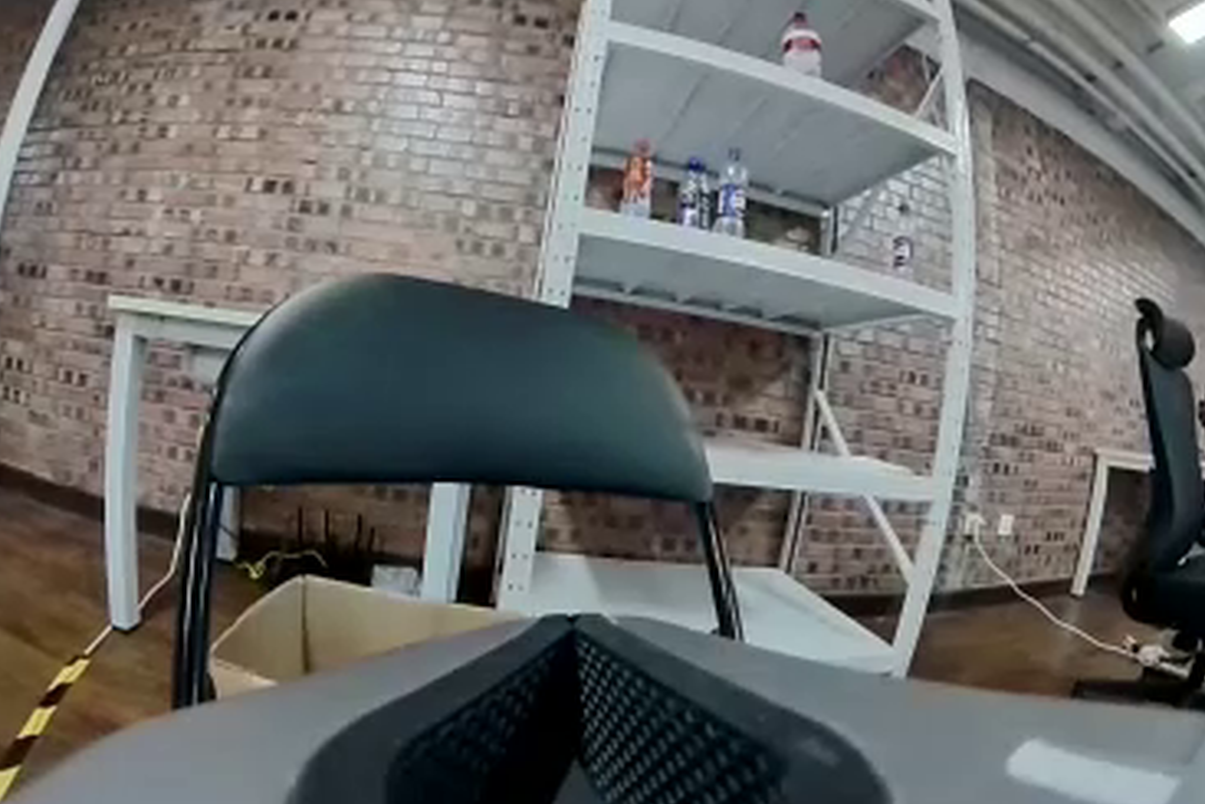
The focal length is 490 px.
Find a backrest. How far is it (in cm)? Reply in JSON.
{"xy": [444, 392], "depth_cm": 39.2}
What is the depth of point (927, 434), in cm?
166.5
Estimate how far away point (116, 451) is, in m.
0.854
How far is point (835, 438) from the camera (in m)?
1.418
